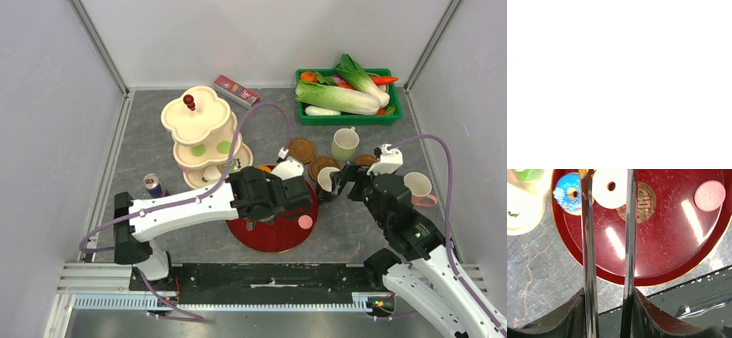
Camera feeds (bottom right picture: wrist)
Operator: open gripper how much for the pink round sweet at pixel (709,196)?
Robot: About 4.6 centimetres.
Operator: How much distance lies between the red tray at pixel (654,260) and the pink round sweet at pixel (709,196), point to point?
Robot: About 13.6 centimetres.
